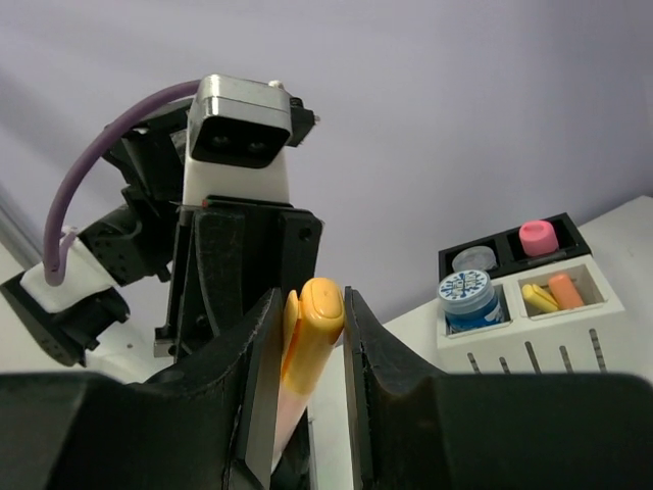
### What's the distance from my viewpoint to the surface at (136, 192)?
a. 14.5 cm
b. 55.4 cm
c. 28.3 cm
c

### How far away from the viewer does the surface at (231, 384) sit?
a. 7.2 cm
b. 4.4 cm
a

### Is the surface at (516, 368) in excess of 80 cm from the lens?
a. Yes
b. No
b

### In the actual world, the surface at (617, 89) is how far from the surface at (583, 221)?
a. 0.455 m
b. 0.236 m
b

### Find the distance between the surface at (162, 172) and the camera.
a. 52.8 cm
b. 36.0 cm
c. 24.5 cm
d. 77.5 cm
c

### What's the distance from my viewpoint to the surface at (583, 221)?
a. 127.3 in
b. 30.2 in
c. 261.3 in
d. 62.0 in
b

